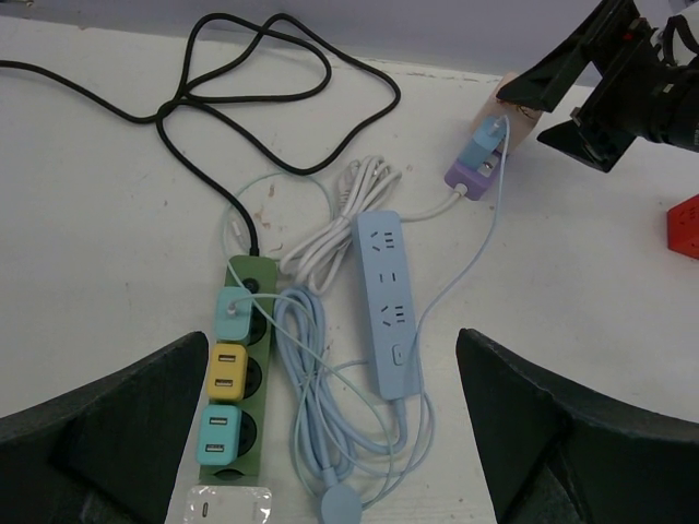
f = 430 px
So in this frame, is the gripper off to the right or the left of the green power strip @ 256,272?

Right.

To reach the blue power strip @ 377,229, does the green power strip @ 256,272 need to go left or right, judging by the image?

Right.

